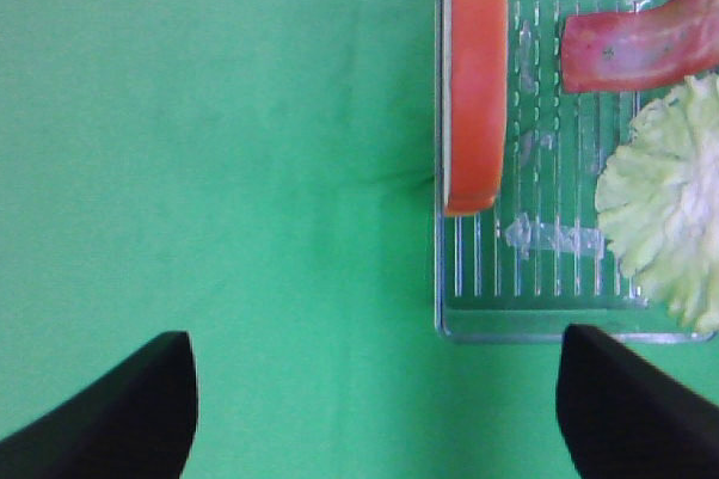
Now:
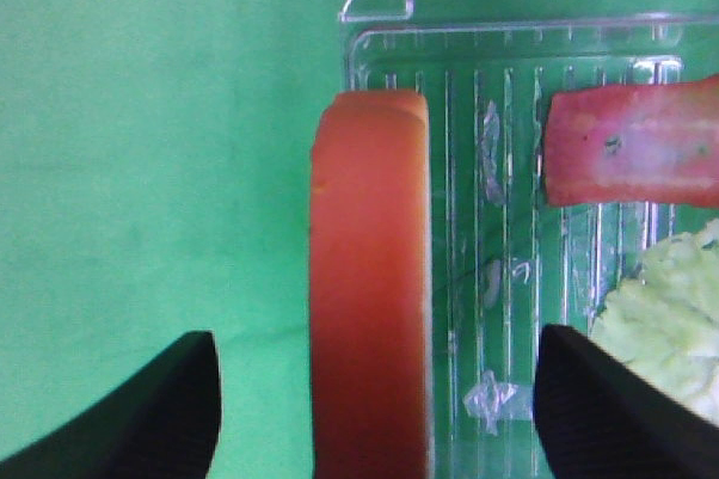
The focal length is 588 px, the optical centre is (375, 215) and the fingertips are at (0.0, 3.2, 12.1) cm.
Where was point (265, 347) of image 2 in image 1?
[364, 189]
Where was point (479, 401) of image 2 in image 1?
[516, 234]
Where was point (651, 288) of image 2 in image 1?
[637, 148]
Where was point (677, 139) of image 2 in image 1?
[650, 45]
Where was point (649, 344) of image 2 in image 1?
[638, 189]
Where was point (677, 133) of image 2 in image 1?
[650, 41]
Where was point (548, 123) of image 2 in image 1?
[564, 36]
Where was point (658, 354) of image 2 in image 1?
[645, 194]
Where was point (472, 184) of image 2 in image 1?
[512, 78]
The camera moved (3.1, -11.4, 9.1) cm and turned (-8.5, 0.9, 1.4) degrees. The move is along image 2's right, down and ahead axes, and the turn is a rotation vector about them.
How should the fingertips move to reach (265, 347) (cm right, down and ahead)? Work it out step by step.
Match in image 1: (364, 189)
Lens distortion: small
Corrected for the turn = (364, 189) rotated by (8.5, -0.9, -1.4) degrees = (353, 101)
Disparity in y = 101 - 347 = -246 px
Pixels from centre = 101 - 215 = -114 px
Depth = (focal length * move down - pixels from centre * move ahead) / disparity = (588 * (-11.4) - (-114) * 9.1) / (-246) = (-6703.2 - (-1037.4)) / (-246) = -5665.8 / (-246) = 23.0 cm
Right of the camera = (x - centre x) * depth / focal length = (265 - 375) * 23.0 / 588 = -4.3 cm
Down from the camera = (y - centre y) * depth / focal length = (347 - 215) * 23.0 / 588 = 5.2 cm
From the fingertips = (right, down, depth) - fingertips = (-4.3, 5.2, 23.0) - (0.0, 3.2, 12.1) = (-4.3, 2.0, 10.9) cm
Between the fingers? no
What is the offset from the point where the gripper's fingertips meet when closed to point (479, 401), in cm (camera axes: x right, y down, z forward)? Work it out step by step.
Match in image 1: (516, 234)
Lens distortion: small
Corrected for the turn = (516, 234) rotated by (8.5, -0.9, -1.4) degrees = (507, 143)
Disparity in y = 143 - 401 = -258 px
Pixels from centre = 143 - 215 = -72 px
Depth = (focal length * move down - pixels from centre * move ahead) / disparity = (588 * (-11.4) - (-72) * 9.1) / (-258) = (-6703.2 - (-655.2)) / (-258) = -6048 / (-258) = 23.4 cm
Right of the camera = (x - centre x) * depth / focal length = (479 - 375) * 23.4 / 588 = 4.1 cm
Down from the camera = (y - centre y) * depth / focal length = (401 - 215) * 23.4 / 588 = 7.4 cm
From the fingertips = (right, down, depth) - fingertips = (4.1, 7.4, 23.4) - (0.0, 3.2, 12.1) = (4.1, 4.2, 11.3) cm
Between the fingers? no
